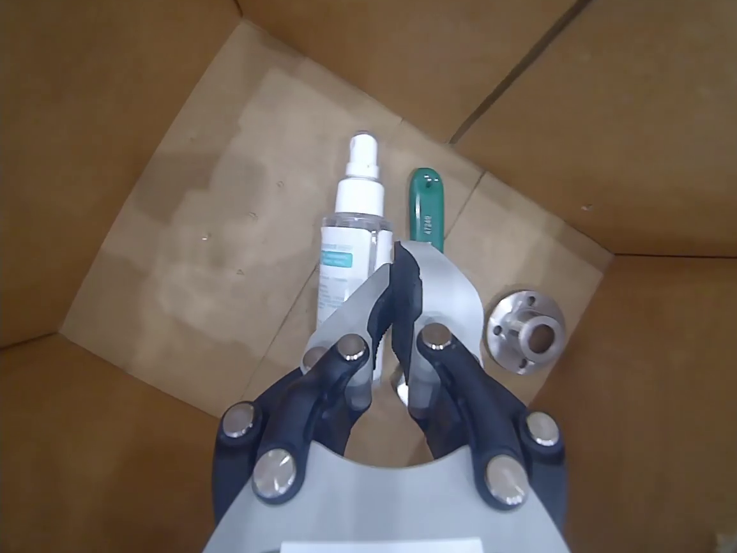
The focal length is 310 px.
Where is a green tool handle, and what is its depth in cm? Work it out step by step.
Pixel: (426, 201)
Endpoints: (409, 210), (444, 210)
Apparent span = 444 - 409 = 35 px
Actual span ~ 2.2 cm
Distance from the camera = focal length * actual span / apparent span = 310 * 2.2 / 35 = 19.5 cm
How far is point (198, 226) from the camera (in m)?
0.180
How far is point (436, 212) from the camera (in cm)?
18.9
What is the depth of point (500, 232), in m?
0.204
